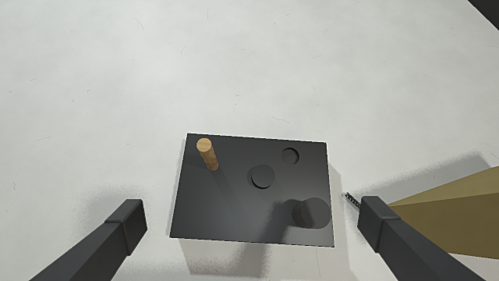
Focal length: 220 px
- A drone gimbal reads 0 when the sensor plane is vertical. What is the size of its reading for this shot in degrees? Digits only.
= 69
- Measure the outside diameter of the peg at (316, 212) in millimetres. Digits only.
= 22
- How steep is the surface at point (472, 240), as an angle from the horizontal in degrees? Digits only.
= 90
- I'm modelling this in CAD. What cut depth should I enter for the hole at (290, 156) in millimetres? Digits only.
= 6
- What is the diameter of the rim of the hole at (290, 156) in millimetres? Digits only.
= 17
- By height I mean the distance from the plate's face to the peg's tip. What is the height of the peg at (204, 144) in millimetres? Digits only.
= 54
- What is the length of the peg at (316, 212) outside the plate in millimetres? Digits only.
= 31
